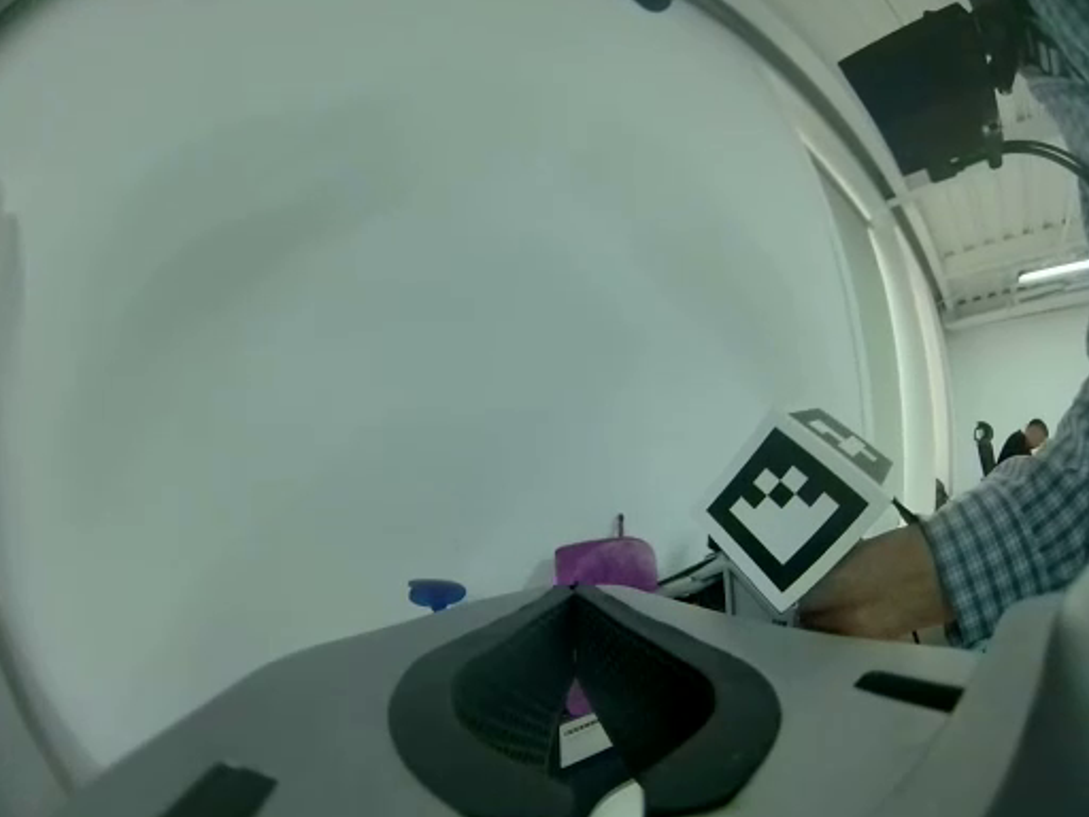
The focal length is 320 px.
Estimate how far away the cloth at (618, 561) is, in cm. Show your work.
Physical span ≈ 8.4 cm
Endpoints: (557, 558), (657, 563)
Span in pixels = √((657 - 557)² + (563 - 558)²) = 100 px
Distance from the camera = focal length · physical span / span in pixels = 320 · 8.4 / 100 = 26.9 cm
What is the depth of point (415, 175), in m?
0.253
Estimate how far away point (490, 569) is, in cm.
25.4
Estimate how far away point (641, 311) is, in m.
0.336
